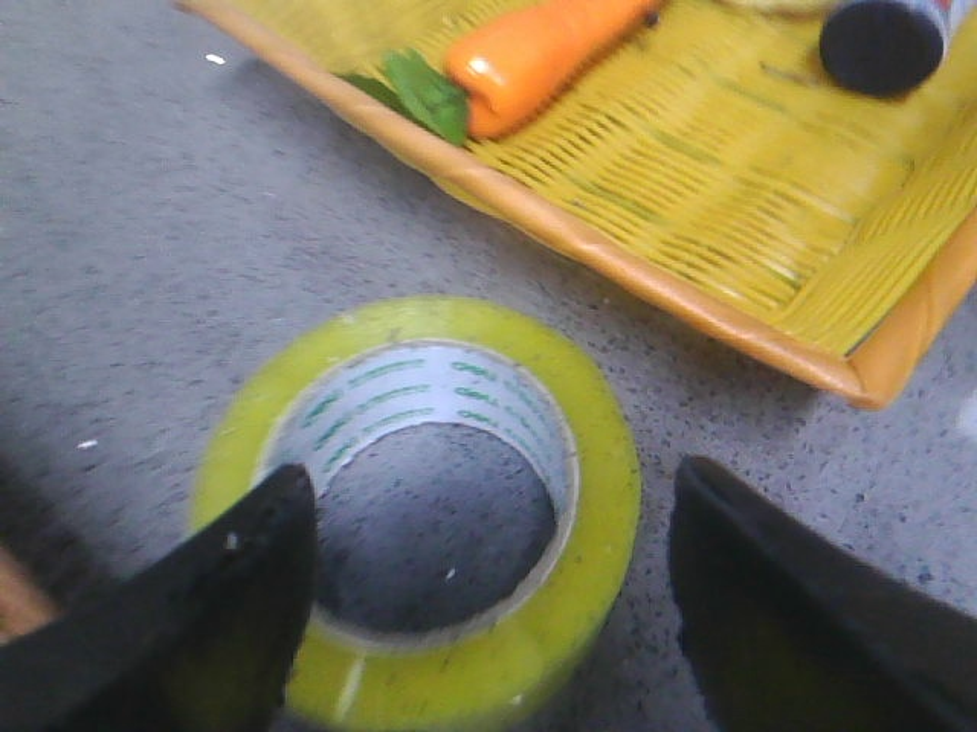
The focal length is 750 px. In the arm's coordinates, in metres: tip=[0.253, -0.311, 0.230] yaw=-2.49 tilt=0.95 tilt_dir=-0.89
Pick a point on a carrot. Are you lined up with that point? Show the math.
Carrot: at (513, 61)
Spot straight below the gripper: (485, 629)
Offset right in the image ~ 0.006 m
Offset up in the image ~ 0.212 m
Image right, in the arm's axes = (cos(yaw), sin(yaw)) = (cos(-2.49), sin(-2.49)) = (-0.795, -0.606)
Image up, in the arm's axes = (-sin(yaw), cos(yaw)) = (0.606, -0.795)
Move = offset right * image right + offset up * image up = 0.006 * (-0.795, -0.606) + 0.212 * (0.606, -0.795) = (0.124, -0.172) m
New position = tip + move = (0.253, -0.311) + (0.124, -0.172) = (0.377, -0.483) m
Length of the move = sqrt(0.124**2 + (-0.172)**2) = 0.212 m
Lined up (within 0.02 m)? 0.212 >= 0.02, so no
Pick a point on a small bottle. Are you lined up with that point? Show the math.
Small bottle: at (883, 46)
Spot straight below the gripper: (485, 629)
Offset right in the image ~ 0.152 m
Offset up in the image ~ 0.227 m
Image right, in the arm's axes = (cos(yaw), sin(yaw)) = (cos(-2.49), sin(-2.49)) = (-0.795, -0.606)
Image up, in the arm's axes = (-sin(yaw), cos(yaw)) = (0.606, -0.795)
Move = offset right * image right + offset up * image up = 0.152 * (-0.795, -0.606) + 0.227 * (0.606, -0.795) = (0.017, -0.273) m
New position = tip + move = (0.253, -0.311) + (0.017, -0.273) = (0.270, -0.584) m
Length of the move = sqrt(0.017**2 + (-0.273)**2) = 0.274 m
Lined up (within 0.02 m)? 0.274 >= 0.02, so no
